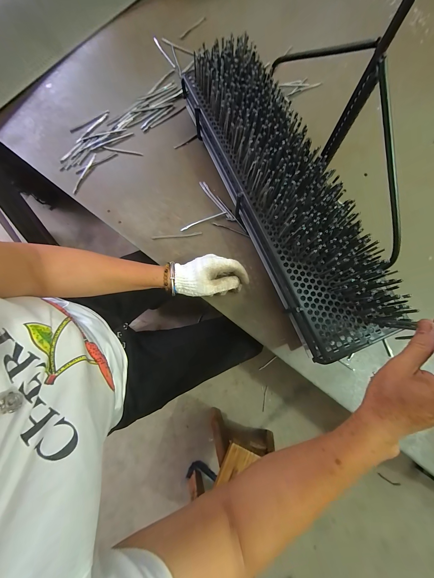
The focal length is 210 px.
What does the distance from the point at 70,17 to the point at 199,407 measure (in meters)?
1.29

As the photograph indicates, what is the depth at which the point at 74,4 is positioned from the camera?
53.2cm

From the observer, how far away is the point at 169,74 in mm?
536

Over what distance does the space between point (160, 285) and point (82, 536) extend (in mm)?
286

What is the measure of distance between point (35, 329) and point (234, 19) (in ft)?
3.05

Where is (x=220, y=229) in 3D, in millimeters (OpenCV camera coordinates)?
(6, -126, 444)

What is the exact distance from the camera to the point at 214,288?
14.43 inches

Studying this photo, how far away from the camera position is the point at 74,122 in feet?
1.67

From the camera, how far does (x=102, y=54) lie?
0.54 meters

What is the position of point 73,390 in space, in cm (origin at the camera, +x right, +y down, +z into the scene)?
(-16.1, 11.4, 23.7)

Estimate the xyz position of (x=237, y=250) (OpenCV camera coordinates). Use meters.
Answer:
(0.043, -0.079, 0.437)

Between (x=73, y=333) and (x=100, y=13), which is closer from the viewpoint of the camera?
(x=73, y=333)

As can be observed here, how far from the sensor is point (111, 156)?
0.49m

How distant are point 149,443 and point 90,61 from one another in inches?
48.82

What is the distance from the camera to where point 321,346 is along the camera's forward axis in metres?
0.32

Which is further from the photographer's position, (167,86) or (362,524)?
(362,524)

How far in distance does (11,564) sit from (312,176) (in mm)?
482

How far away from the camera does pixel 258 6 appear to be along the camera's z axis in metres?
0.61

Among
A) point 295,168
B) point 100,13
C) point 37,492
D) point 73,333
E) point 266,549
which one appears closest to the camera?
point 37,492

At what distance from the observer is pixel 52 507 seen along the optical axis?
0.16 metres

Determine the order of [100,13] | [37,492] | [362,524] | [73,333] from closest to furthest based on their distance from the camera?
[37,492]
[73,333]
[100,13]
[362,524]

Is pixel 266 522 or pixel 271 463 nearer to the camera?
pixel 266 522

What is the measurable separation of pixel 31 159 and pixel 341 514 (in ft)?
5.26
